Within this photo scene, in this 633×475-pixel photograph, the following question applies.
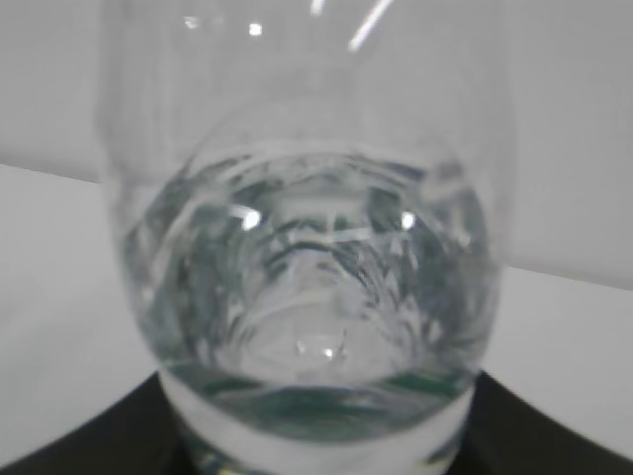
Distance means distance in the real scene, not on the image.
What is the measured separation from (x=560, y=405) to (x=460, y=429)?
306mm

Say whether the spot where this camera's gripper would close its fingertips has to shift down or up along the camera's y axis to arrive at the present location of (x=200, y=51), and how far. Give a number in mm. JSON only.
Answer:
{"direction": "up", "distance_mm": 151}

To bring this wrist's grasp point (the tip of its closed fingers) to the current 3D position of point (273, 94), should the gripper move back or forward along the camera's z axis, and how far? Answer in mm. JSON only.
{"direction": "forward", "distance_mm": 258}

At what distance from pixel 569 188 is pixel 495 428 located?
42.6 centimetres

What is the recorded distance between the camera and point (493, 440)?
65 millimetres

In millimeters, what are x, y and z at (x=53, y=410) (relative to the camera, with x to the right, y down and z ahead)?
(-165, 119, 306)

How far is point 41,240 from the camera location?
48.8cm

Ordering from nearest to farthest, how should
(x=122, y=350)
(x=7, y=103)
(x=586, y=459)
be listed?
(x=586, y=459), (x=122, y=350), (x=7, y=103)

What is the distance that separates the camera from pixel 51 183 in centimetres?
61.4

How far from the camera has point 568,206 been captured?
44.8 cm

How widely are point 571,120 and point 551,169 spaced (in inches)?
1.85

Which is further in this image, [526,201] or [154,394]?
[526,201]

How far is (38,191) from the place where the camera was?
59.1cm

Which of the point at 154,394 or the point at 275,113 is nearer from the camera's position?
the point at 154,394

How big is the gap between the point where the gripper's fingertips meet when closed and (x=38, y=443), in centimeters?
25.2

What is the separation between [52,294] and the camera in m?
0.412

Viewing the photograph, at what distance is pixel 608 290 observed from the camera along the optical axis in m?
0.451

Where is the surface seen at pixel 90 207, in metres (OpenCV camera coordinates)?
(-0.261, -0.014, 0.558)

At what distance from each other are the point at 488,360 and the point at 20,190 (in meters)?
0.555

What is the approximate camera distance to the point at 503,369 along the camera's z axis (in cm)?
35.4

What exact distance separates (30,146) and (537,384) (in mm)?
602

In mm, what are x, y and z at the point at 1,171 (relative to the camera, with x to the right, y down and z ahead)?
(-416, -63, 642)

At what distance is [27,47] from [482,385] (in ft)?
1.989

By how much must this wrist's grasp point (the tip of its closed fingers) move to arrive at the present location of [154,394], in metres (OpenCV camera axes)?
(-0.025, 0.003, -0.042)

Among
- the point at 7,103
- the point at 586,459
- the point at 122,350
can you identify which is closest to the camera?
the point at 586,459

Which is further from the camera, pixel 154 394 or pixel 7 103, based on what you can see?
pixel 7 103

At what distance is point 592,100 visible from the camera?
397mm
